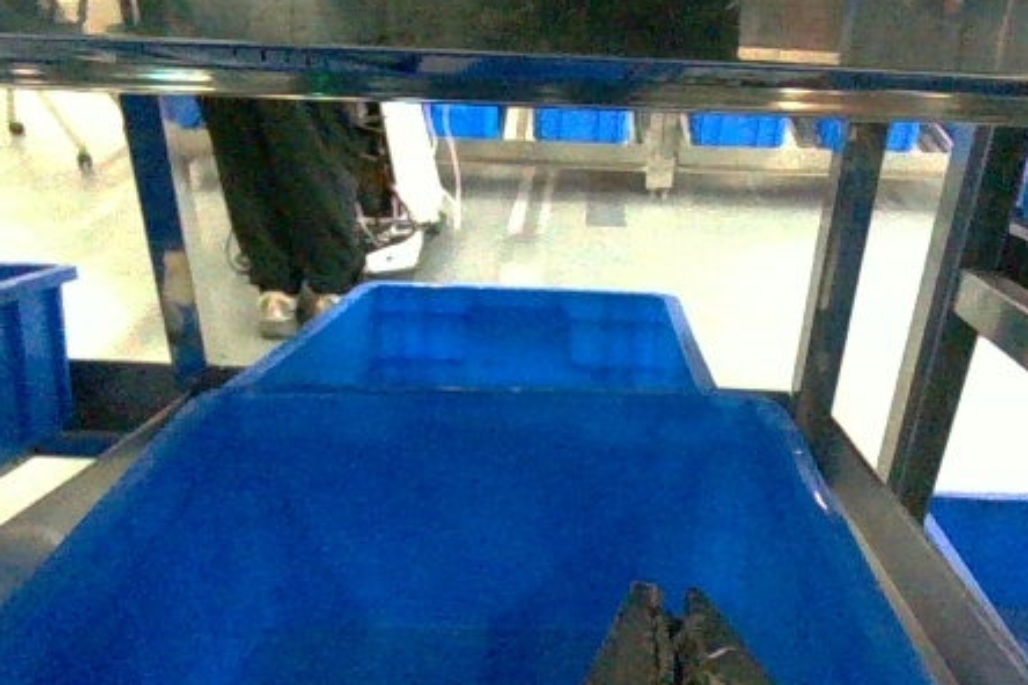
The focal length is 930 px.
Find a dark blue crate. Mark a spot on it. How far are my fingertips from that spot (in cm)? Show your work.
Where the fingertips would meet: pixel (648, 626), depth ~ 10.1 cm
Dark blue crate: pixel (417, 336), depth ~ 99.9 cm
Ahead = object depth - fingertip depth = 99.9 - 10.1 = 89.8 cm
Right of the fingertips ~ -16.8 cm
Down from the fingertips ~ -10.8 cm
Total distance = sqrt(ahead**2 + right**2 + down**2) = sqrt(89.8**2 + (-16.8)**2 + (-10.8)**2) = 92.0 cm
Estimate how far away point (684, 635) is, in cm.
8.7
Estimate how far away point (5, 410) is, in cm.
85.1
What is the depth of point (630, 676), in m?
0.080
